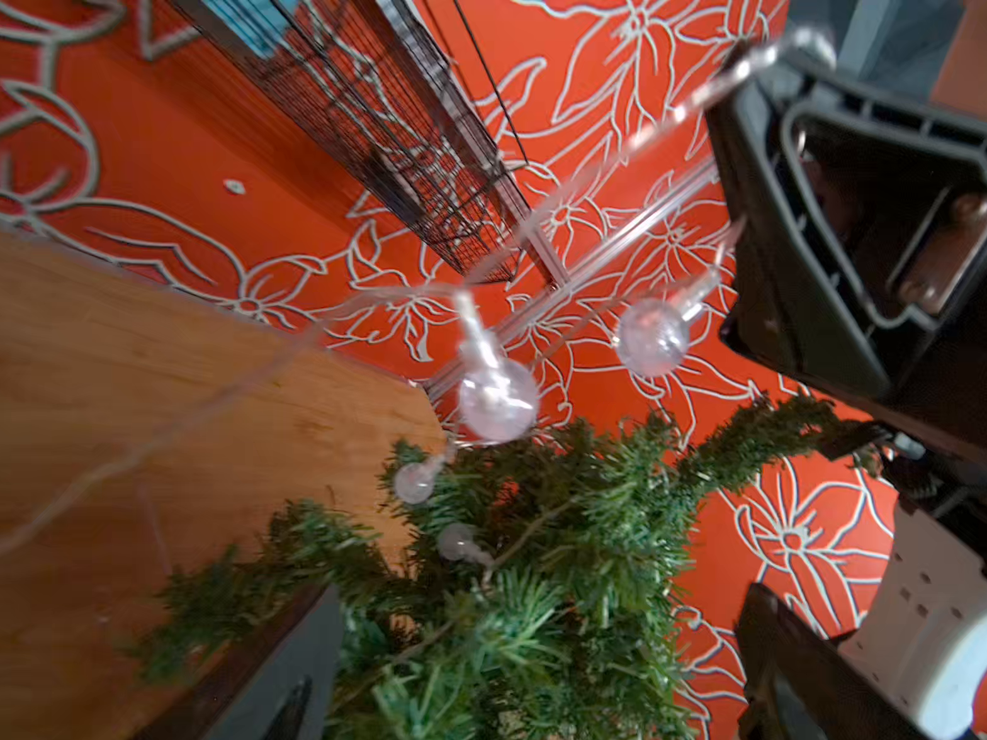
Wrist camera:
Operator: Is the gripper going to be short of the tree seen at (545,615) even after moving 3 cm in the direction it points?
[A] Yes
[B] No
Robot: A
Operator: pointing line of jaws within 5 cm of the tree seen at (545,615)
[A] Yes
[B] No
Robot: B
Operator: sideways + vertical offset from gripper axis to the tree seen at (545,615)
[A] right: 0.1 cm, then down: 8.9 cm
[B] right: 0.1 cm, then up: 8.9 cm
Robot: A
